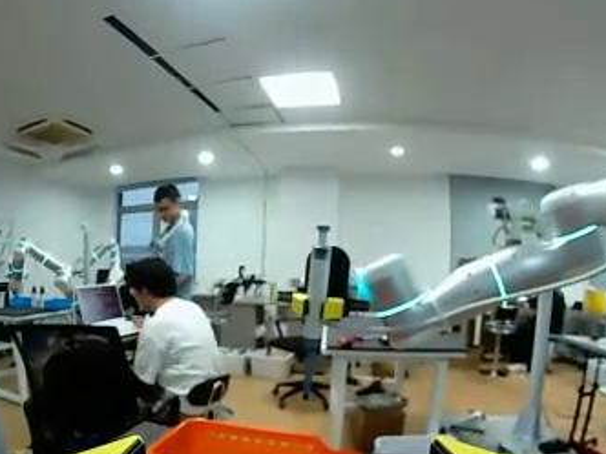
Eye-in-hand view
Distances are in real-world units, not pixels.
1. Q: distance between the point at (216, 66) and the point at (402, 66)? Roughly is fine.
5ft
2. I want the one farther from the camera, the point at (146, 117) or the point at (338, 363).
the point at (146, 117)
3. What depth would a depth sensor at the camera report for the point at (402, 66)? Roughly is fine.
9ft
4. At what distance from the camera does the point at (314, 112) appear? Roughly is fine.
12ft
